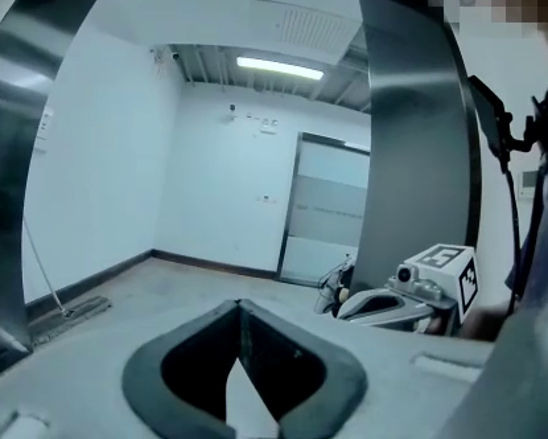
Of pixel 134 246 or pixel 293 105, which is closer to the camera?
pixel 134 246

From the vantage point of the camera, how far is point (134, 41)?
1326 millimetres

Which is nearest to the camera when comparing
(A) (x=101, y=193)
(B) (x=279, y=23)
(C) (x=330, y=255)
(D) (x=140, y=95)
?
(B) (x=279, y=23)

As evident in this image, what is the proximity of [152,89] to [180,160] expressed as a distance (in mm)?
1305

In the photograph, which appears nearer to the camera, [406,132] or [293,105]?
[406,132]

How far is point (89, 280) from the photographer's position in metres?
1.485

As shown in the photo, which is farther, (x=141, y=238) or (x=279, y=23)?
(x=141, y=238)

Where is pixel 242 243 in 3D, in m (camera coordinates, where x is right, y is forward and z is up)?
(-0.526, 3.312, -0.416)

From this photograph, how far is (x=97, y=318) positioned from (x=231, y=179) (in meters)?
2.689

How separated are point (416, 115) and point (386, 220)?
0.345 m

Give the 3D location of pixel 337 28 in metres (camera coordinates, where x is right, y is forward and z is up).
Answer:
(0.612, 1.265, 1.597)

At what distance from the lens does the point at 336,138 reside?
11.541 ft

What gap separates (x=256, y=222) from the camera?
3.342m

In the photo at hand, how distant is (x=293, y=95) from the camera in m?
3.388

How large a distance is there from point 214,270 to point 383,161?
3072mm

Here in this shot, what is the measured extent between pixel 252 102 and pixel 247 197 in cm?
178.0

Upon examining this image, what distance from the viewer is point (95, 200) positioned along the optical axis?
1.499m

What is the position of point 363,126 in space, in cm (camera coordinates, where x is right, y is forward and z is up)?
(181.6, 360.4, 178.8)

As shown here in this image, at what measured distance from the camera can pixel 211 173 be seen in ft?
10.536

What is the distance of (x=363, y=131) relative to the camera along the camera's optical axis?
3.604 metres

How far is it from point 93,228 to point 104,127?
3.408 ft

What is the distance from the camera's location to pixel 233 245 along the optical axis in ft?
10.790

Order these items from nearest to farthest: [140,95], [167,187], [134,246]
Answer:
[140,95] < [134,246] < [167,187]
